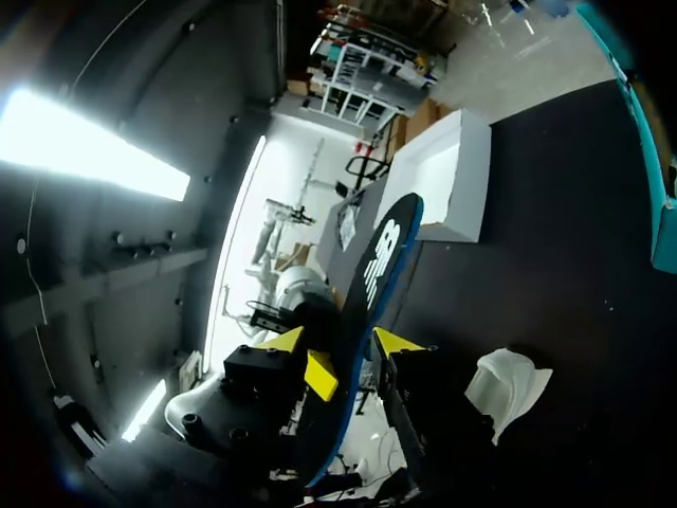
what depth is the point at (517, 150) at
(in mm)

Around 307 millimeters.

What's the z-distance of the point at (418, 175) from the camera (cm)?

72.2 centimeters or so.

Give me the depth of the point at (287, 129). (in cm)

457.9 centimeters, roughly.

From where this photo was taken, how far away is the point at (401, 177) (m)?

About 0.728 meters.

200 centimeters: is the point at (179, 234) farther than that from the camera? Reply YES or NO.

YES.

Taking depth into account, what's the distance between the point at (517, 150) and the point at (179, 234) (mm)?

4762 millimeters

